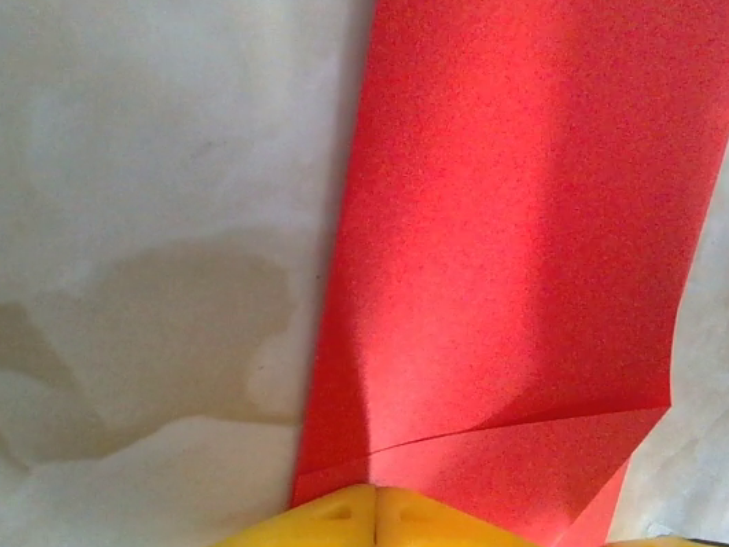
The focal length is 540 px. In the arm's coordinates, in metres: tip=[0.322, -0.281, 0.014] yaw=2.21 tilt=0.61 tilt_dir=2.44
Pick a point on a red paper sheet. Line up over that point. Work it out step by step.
Red paper sheet: at (542, 125)
Where the gripper would land: (372, 510)
Gap right in the picture ≈ 0.032 m
Gap up in the picture ≈ 0.065 m
Picture right, in the arm's axes = (cos(yaw), sin(yaw)) = (cos(2.21), sin(2.21)) = (-0.597, 0.803)
Picture up, in the arm's axes = (-sin(yaw), cos(yaw)) = (-0.803, -0.597)
Move = gap right × picture right + gap up × picture up = 0.032 × (-0.597, 0.803) + 0.065 × (-0.803, -0.597) = (-0.071, -0.013) m
Goal = tip + move = (0.322, -0.281) + (-0.071, -0.013) = (0.251, -0.294) m
Length of the move = √((-0.071)² + (-0.013)²) = 0.072 m
Lined up before the move (within 0.02 m)? 0.072 ≥ 0.02, so no
